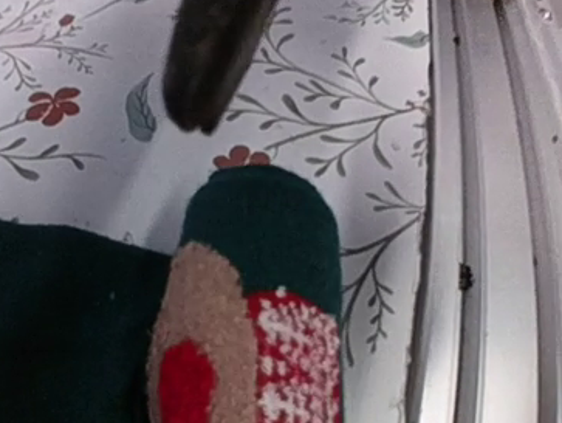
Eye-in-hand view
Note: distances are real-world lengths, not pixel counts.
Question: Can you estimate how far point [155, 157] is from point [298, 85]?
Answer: Between point [298, 85] and point [155, 157], the distance is 6 cm.

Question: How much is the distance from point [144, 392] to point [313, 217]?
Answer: Going straight from point [144, 392] to point [313, 217] covers 5 cm.

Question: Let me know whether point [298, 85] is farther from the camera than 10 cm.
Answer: yes

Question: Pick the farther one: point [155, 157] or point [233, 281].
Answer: Comparing point [233, 281] and point [155, 157], the more distant object is point [155, 157].

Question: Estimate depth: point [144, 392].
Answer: The distance from the camera to point [144, 392] is 10 cm.

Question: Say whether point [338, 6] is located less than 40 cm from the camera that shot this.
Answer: yes

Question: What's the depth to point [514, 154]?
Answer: Point [514, 154] is at a depth of 20 cm.

